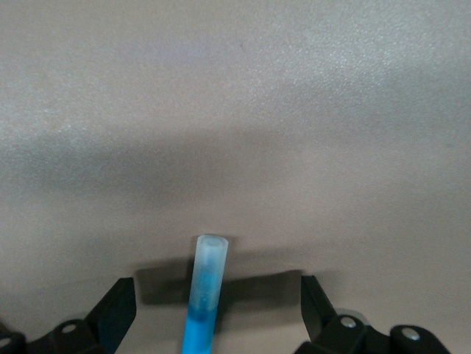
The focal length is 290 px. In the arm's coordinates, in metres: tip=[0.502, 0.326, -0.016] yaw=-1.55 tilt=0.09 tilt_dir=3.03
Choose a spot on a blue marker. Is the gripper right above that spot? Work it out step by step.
Blue marker: pixel (206, 295)
Where the gripper would land: (218, 282)
Gap right in the picture ≈ -0.005 m
Gap up in the picture ≈ 0.007 m (measured parallel to the ground, though from here the point appears below the landing spot)
Picture right, in the arm's axes = (cos(yaw), sin(yaw)) = (cos(-1.55), sin(-1.55)) = (0.021, -1.000)
Picture up, in the arm's axes = (-sin(yaw), cos(yaw)) = (1.000, 0.021)
Move = gap right · picture right + gap up · picture up = -0.005 · (0.021, -1.000) + 0.007 · (1.000, 0.021) = (0.007, 0.005) m
New position = tip + move = (0.502, 0.326) + (0.007, 0.005) = (0.509, 0.331) m
Length of the move = √(0.007² + 0.005²) = 0.009 m
Lined up (within 0.02 m)? 0.009 < 0.02, so yes
